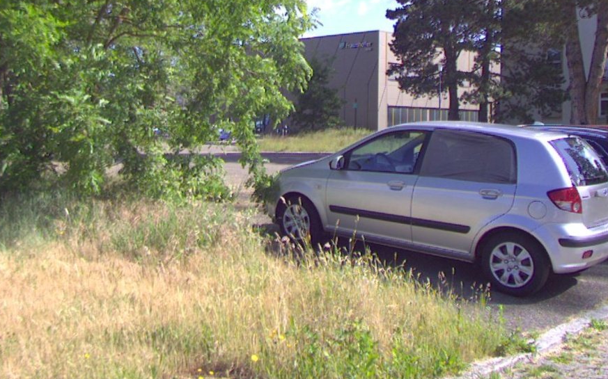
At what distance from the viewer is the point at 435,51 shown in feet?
178

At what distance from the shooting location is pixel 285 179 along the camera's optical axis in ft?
26.8

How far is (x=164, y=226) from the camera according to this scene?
24.1 ft

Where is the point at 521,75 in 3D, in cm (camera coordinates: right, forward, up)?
(1507, 5011, 777)

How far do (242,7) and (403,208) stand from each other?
264 centimetres

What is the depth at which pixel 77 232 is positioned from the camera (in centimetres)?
743

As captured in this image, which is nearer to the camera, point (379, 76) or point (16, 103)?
point (16, 103)

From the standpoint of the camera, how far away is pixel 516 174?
6.58m

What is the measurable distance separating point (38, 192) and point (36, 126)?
115cm

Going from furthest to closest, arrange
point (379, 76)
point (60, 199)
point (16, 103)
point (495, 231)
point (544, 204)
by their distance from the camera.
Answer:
point (379, 76) > point (16, 103) > point (60, 199) > point (495, 231) > point (544, 204)

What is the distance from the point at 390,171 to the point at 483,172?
96cm

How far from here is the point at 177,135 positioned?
9578 mm

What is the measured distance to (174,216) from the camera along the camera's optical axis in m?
7.51

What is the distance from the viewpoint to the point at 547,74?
5141 cm

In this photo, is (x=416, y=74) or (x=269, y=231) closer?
(x=269, y=231)

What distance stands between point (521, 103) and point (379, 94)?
17569mm

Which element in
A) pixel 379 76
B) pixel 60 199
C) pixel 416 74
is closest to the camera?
pixel 60 199

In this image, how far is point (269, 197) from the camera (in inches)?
323

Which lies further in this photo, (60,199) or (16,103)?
(16,103)

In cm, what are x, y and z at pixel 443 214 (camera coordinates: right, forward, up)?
(132, 690, -22)

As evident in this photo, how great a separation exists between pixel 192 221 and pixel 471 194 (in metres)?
2.71

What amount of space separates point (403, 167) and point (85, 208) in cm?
364

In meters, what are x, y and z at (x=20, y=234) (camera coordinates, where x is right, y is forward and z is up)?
(-2.94, 6.94, -0.45)
